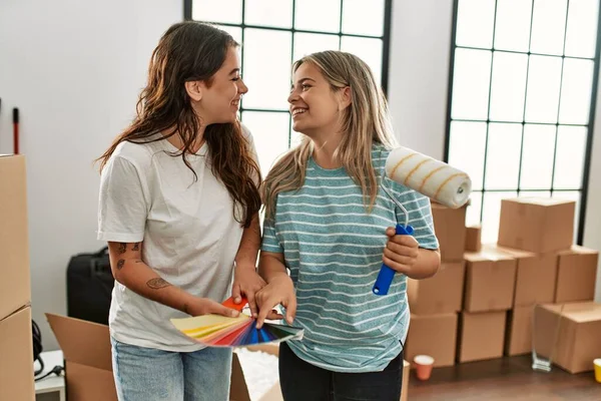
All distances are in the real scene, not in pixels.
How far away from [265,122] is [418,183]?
6.92 ft

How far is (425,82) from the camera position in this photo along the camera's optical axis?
312cm

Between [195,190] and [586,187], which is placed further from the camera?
[586,187]

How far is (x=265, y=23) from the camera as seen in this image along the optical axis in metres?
2.92

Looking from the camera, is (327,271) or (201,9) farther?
(201,9)

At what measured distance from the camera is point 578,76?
12.1 ft

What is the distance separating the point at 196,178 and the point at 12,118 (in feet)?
5.57

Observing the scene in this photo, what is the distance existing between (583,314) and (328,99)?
2.42 m

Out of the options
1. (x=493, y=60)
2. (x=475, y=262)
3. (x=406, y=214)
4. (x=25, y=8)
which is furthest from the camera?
(x=493, y=60)

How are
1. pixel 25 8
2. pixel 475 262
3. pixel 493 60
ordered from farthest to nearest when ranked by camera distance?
pixel 493 60, pixel 475 262, pixel 25 8

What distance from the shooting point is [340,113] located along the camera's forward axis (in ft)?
3.97

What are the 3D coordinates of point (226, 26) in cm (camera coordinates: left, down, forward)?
(39, -93, 283)

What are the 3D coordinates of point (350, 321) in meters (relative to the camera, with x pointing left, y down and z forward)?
(-0.11, 0.26, 1.15)

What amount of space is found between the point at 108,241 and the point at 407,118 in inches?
91.9

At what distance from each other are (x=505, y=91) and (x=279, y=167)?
8.85 ft

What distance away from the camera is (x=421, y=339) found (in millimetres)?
2814

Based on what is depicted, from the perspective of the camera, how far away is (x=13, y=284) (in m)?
0.90

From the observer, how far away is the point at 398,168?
1.03 metres

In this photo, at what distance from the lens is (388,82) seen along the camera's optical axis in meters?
3.07

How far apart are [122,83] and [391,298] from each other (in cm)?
192

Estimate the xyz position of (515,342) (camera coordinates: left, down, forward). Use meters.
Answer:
(-1.24, 0.82, 3.05)

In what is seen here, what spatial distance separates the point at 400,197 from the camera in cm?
113

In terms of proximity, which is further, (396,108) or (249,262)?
(396,108)
